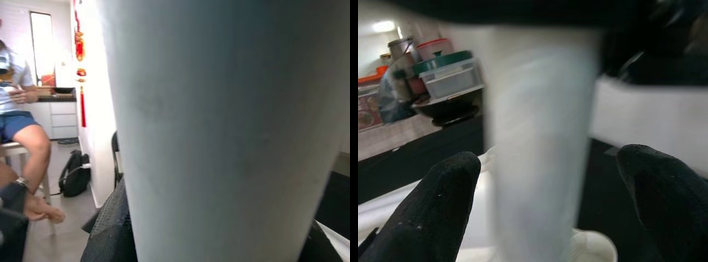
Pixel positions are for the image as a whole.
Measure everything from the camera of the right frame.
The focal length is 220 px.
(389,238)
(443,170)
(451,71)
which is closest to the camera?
(389,238)

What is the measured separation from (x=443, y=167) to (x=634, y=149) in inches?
2.93

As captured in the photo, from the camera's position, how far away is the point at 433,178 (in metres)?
0.07

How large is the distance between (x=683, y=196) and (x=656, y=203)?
0.01m

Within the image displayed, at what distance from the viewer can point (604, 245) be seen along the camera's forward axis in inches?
7.50

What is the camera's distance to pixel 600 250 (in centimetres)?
19.2

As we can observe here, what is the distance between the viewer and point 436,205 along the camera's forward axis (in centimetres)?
6.5

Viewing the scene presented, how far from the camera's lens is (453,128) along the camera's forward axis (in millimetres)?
780

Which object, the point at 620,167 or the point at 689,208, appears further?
the point at 620,167

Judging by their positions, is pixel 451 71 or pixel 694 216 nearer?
pixel 694 216

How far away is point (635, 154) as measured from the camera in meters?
0.09

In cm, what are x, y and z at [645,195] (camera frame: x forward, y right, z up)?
(7.6, 3.7, -2.2)

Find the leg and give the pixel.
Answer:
[538,152]

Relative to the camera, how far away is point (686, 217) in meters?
0.06

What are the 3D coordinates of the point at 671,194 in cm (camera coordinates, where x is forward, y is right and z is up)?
(6.5, 4.0, -1.9)

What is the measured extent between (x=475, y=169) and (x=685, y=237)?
7.4 cm

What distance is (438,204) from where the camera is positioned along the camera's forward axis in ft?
0.21

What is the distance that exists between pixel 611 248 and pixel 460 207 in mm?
160
